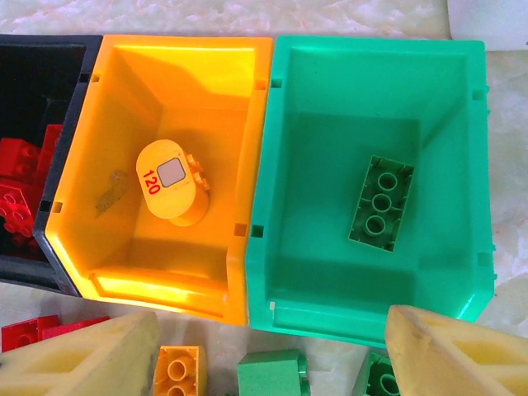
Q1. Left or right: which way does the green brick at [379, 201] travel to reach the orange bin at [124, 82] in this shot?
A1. left

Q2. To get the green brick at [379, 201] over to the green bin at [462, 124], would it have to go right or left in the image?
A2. right

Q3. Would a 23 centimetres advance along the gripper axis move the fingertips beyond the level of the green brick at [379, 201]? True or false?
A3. true

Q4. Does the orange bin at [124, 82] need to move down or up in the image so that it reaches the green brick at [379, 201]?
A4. down

